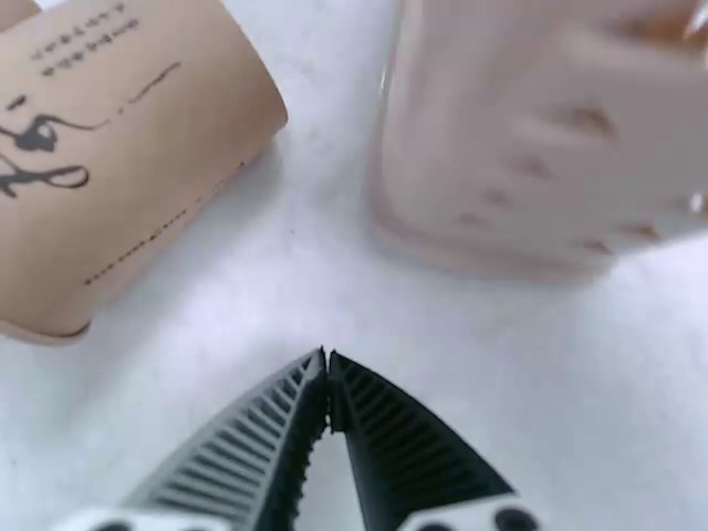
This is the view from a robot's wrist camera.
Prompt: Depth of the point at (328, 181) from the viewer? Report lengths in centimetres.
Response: Roughly 18.5 cm

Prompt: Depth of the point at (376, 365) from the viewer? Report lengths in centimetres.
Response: Roughly 17.1 cm

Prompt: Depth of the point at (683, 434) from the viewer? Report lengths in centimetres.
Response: Roughly 15.9 cm

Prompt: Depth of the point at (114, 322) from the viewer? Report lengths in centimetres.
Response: Roughly 17.7 cm

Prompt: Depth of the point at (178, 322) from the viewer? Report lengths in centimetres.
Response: Roughly 17.8 cm

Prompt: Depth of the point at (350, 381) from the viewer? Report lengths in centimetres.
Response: Roughly 12.3 cm

